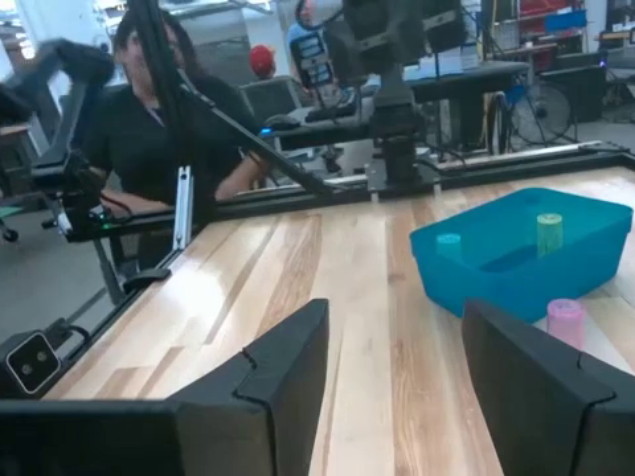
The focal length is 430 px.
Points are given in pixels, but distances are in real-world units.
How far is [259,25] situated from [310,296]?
3313mm

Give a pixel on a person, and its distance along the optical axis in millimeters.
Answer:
(169,119), 750 millimeters

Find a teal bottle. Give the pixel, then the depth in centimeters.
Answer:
(449, 245), 39.2 centimeters

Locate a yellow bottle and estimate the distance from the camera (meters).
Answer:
(549, 232), 0.390 meters

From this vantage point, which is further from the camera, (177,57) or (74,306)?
(74,306)

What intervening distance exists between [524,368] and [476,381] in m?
0.023

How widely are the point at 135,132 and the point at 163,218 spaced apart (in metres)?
0.198

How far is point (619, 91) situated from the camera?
3.338 metres

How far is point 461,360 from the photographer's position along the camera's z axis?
33.8cm

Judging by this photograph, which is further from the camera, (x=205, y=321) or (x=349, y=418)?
(x=205, y=321)

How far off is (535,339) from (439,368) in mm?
277

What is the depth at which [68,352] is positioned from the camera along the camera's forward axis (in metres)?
0.459

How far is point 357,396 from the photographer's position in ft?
1.081

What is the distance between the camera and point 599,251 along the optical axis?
0.350 meters

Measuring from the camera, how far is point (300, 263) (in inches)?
22.25

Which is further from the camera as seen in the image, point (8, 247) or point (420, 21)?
point (8, 247)

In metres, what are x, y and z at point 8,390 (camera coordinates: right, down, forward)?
(-0.266, 0.133, 0.394)

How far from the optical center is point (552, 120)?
2.994m

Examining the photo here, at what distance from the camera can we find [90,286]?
8.194 feet

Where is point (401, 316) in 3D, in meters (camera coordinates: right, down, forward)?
(0.082, 0.076, 0.410)
